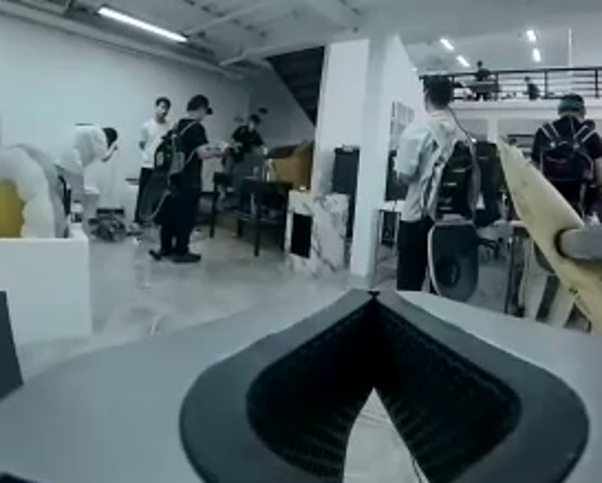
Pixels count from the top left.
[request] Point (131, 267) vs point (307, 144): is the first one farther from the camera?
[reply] No.
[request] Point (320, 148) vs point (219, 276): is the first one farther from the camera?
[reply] Yes.
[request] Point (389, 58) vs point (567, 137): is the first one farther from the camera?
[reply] Yes.
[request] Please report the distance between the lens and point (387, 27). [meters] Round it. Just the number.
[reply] 3.0
